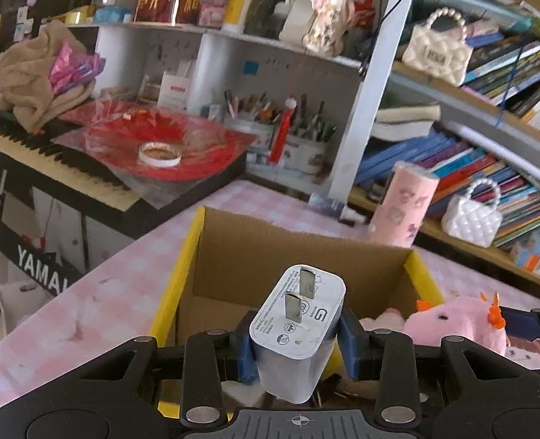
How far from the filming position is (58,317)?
0.295 m

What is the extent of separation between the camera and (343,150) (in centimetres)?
64.1

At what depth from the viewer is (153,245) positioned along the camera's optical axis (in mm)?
450

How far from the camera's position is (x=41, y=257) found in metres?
0.875

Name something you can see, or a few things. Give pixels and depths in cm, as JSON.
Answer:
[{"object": "bookshelf", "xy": [524, 116], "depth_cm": 54.1}, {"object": "tape roll", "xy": [159, 153], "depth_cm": 59.2}, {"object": "white charger", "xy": [297, 335], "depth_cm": 11.2}, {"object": "pink tumbler", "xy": [404, 206], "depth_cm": 52.2}, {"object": "keyboard", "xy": [47, 156], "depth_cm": 59.3}, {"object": "yellow box", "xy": [176, 286], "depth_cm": 22.9}]

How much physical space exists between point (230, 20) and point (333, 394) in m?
0.771

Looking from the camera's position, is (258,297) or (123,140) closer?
(258,297)

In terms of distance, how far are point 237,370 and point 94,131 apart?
681 mm

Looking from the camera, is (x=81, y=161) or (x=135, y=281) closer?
(x=135, y=281)

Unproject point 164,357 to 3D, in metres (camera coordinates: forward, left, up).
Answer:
(0.088, 0.031, -0.039)

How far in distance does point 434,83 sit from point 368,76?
131 millimetres

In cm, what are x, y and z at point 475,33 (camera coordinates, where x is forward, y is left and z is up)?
(50.7, -40.4, 39.1)

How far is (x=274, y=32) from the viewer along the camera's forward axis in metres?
0.697

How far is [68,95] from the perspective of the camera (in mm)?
768

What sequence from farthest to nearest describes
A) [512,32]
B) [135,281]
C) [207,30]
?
1. [207,30]
2. [512,32]
3. [135,281]

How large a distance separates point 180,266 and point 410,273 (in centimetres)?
24.4

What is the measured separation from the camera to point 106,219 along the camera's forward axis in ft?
1.672

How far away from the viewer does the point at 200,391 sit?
67 millimetres
